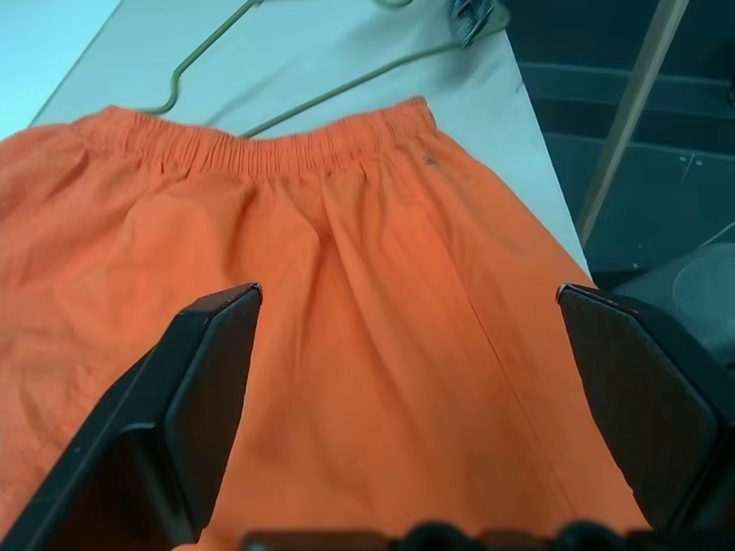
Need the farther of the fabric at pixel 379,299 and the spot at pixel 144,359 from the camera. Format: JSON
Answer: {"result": "fabric at pixel 379,299"}
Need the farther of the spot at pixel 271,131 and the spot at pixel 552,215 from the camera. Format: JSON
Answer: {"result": "spot at pixel 271,131"}
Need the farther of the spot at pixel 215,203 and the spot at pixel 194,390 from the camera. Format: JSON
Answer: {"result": "spot at pixel 215,203"}
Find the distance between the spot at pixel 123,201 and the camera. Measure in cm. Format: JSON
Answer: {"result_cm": 26.0}
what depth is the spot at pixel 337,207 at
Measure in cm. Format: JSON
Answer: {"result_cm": 23.4}
